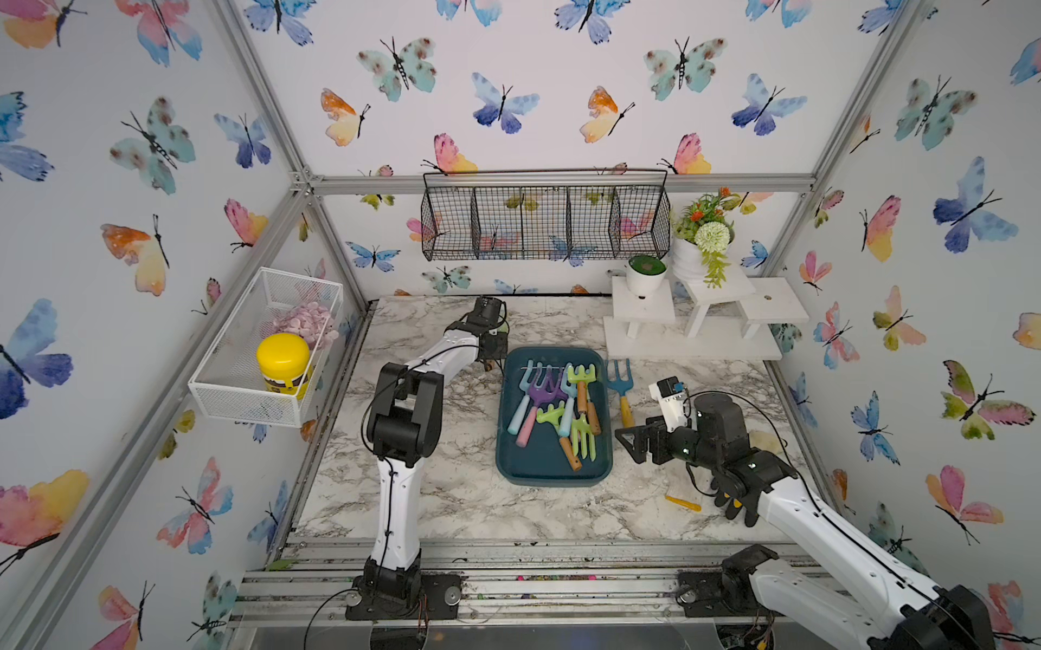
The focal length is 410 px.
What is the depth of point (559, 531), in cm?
83.2
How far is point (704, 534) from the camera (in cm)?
82.8
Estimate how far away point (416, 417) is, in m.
0.581
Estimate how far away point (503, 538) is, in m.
0.823
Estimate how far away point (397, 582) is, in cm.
63.8
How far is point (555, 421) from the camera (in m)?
0.966
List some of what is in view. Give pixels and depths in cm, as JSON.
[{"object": "teal plastic storage box", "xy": [565, 441], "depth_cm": 92.3}, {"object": "teal fork yellow handle", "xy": [626, 411], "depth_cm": 98.4}, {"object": "green rake wooden handle", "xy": [579, 375], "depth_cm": 104.5}, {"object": "aluminium base rail", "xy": [608, 583], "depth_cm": 78.0}]
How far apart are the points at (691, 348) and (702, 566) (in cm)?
53.6
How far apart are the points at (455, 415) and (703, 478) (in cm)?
58.1
